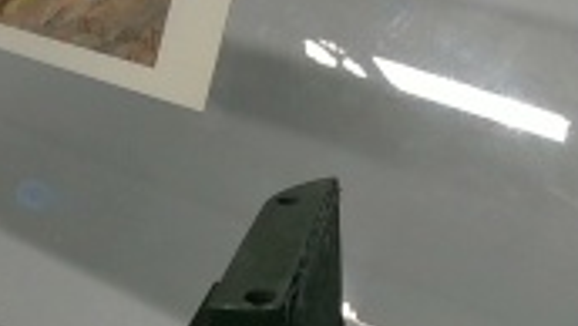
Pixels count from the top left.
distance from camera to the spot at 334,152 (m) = 0.216
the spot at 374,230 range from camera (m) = 0.194
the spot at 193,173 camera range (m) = 0.225
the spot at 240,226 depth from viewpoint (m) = 0.207
